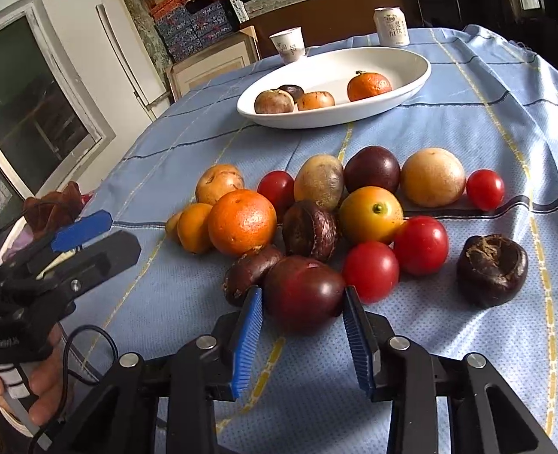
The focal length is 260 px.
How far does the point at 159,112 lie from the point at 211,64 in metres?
0.472

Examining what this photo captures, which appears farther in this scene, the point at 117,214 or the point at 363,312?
the point at 117,214

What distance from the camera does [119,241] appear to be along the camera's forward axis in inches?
4.40

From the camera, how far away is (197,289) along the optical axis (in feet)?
0.597

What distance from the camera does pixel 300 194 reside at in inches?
6.89

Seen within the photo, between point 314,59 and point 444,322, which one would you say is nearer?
point 444,322

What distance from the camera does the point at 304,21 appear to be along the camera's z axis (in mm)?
1051

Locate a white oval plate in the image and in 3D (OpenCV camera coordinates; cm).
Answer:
(412, 62), at (17.4, -22.3, 27.2)

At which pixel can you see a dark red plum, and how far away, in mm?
(304,291), 111 mm

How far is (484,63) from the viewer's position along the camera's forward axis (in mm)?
242

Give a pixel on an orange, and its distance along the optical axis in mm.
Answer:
[368,86], 219 mm

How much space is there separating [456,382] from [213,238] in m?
0.156

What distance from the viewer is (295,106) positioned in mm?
304

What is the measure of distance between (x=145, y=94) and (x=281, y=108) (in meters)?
1.552

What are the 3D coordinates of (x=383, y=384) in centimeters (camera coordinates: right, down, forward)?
(2.8, 4.5, 6.1)

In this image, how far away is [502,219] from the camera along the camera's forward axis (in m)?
0.122

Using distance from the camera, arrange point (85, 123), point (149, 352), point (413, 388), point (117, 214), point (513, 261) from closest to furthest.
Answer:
point (413, 388)
point (513, 261)
point (149, 352)
point (117, 214)
point (85, 123)

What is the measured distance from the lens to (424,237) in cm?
11.6

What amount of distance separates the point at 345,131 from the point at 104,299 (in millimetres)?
296

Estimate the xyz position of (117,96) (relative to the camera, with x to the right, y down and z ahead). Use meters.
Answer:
(-0.964, -0.749, 1.195)
